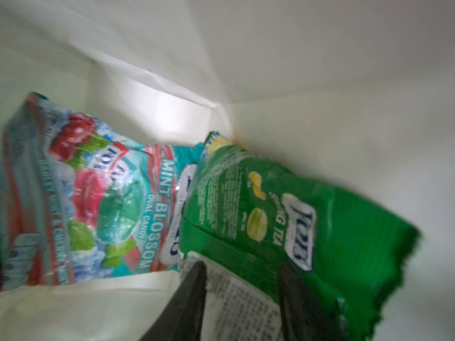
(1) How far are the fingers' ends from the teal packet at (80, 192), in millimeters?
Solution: 128 mm, roughly.
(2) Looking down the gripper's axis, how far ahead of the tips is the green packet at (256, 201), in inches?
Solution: I'd say 0.9 in.
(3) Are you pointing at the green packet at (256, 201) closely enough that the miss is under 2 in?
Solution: Yes
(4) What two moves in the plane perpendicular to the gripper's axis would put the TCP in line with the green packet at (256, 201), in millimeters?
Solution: Shift 9 mm to the right and 24 mm up.
